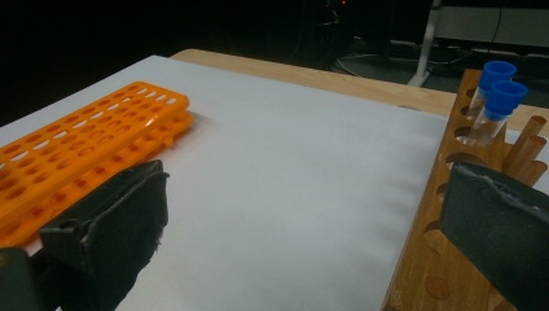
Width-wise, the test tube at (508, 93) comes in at 0.6 inches.
